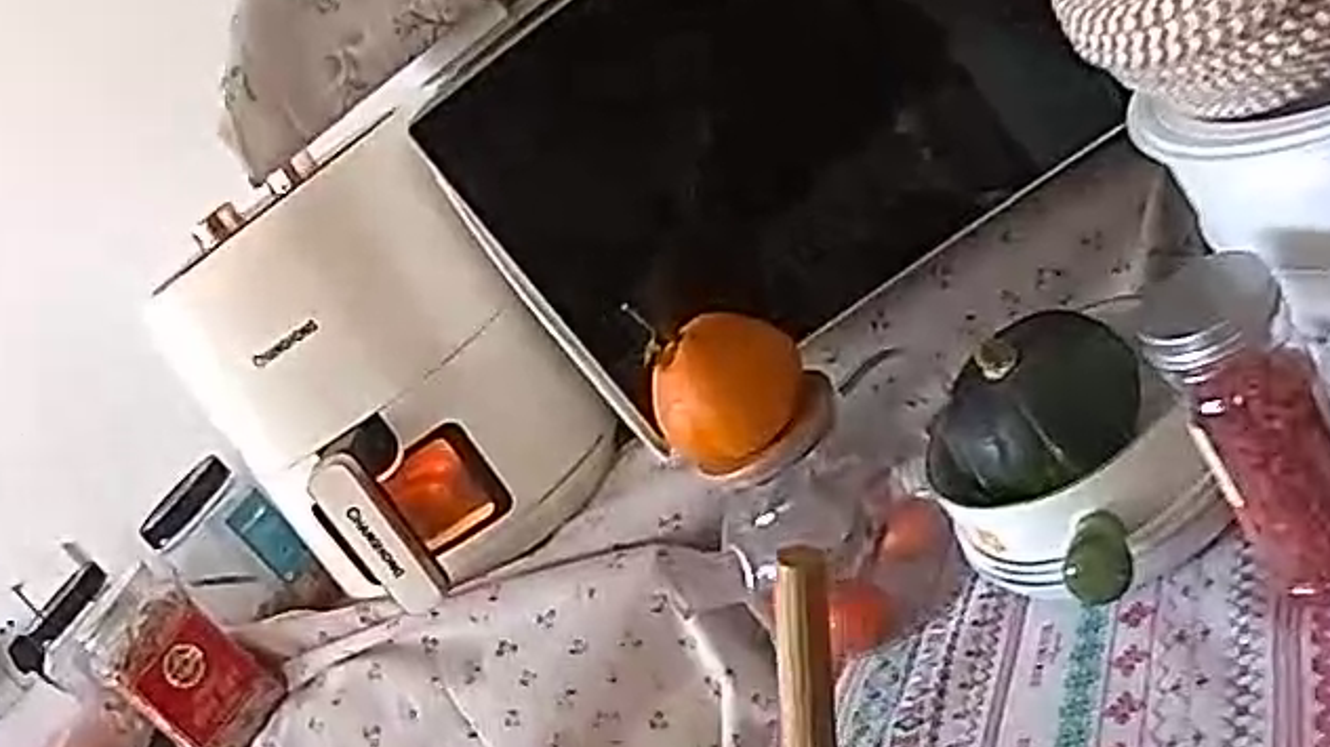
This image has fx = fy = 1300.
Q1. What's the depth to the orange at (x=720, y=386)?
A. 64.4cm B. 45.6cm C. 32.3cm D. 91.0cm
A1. A

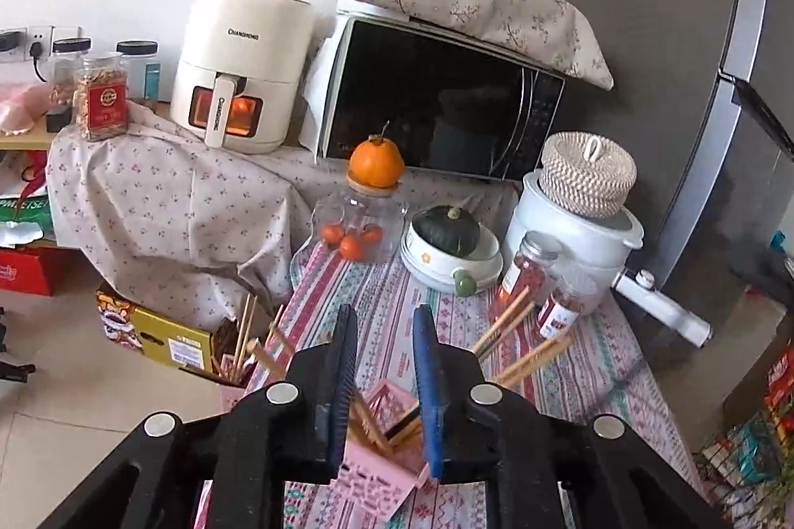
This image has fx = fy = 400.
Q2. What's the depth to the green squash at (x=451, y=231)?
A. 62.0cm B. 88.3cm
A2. A

